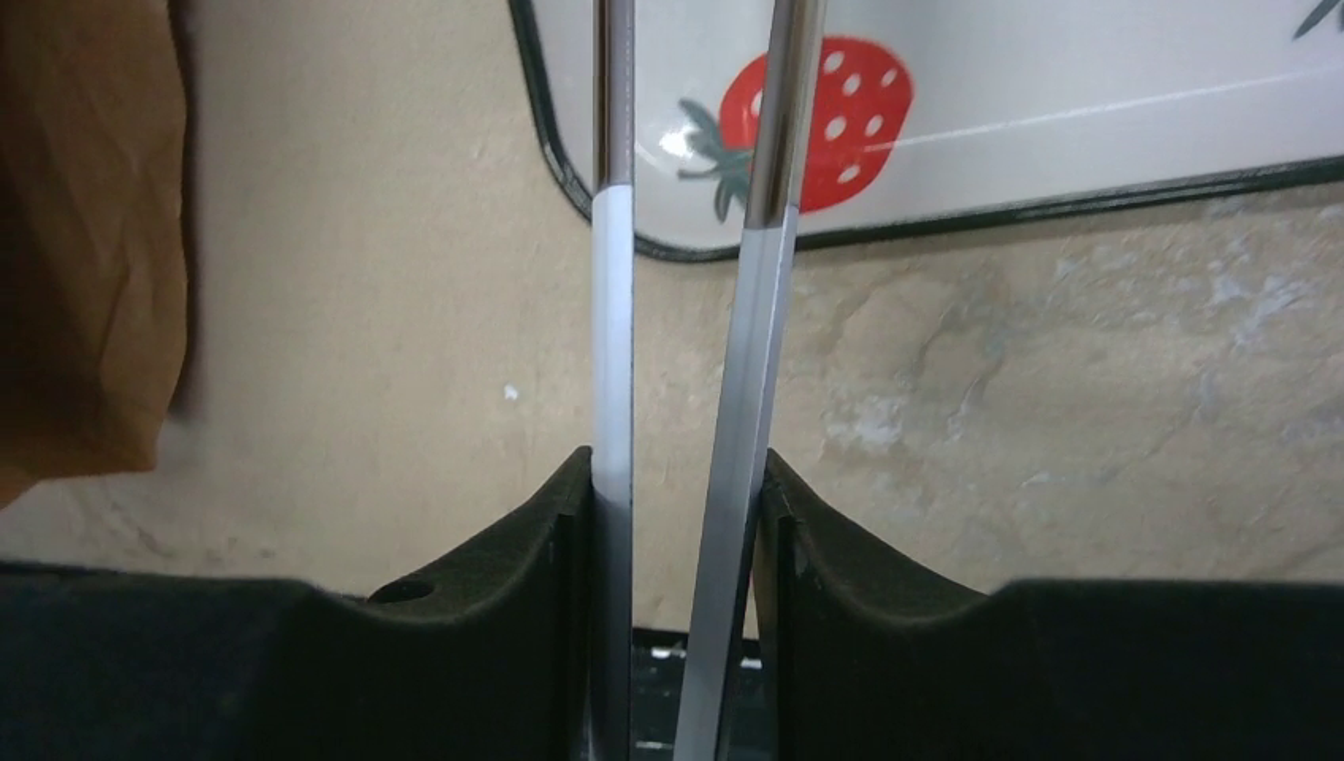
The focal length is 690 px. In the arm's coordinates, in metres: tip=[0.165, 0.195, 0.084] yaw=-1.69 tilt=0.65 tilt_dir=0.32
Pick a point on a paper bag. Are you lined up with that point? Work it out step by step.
Paper bag: pixel (91, 78)
Where the gripper would land if it went straight down: (752, 371)
Error right in the picture ≈ -0.225 m
Error up in the picture ≈ 0.092 m
Picture right, in the arm's axes = (cos(yaw), sin(yaw)) = (cos(-1.69), sin(-1.69)) = (-0.119, -0.993)
Picture up, in the arm's axes = (-sin(yaw), cos(yaw)) = (0.993, -0.119)
Move = error right × picture right + error up × picture up = -0.225 × (-0.119, -0.993) + 0.092 × (0.993, -0.119) = (0.118, 0.212) m
Goal = tip + move = (0.165, 0.195) + (0.118, 0.212) = (0.283, 0.407) m
Distance to move = √(0.118² + 0.212²) = 0.243 m
Lined up (within 0.02 m)? 0.243 ≥ 0.02, so no
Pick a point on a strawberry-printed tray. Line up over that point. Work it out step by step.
Strawberry-printed tray: pixel (1010, 110)
Where the gripper would land if it went straight down: (752, 371)
Error right in the picture ≈ 0.066 m
Error up in the picture ≈ 0.075 m
Picture right, in the arm's axes = (cos(yaw), sin(yaw)) = (cos(-1.69), sin(-1.69)) = (-0.119, -0.993)
Picture up, in the arm's axes = (-sin(yaw), cos(yaw)) = (0.993, -0.119)
Move = error right × picture right + error up × picture up = 0.066 × (-0.119, -0.993) + 0.075 × (0.993, -0.119) = (0.067, -0.074) m
Goal = tip + move = (0.165, 0.195) + (0.067, -0.074) = (0.232, 0.121) m
Distance to move = √(0.067² + (-0.074)²) = 0.100 m
Lined up already (within 0.02 m)? 0.100 ≥ 0.02, so no
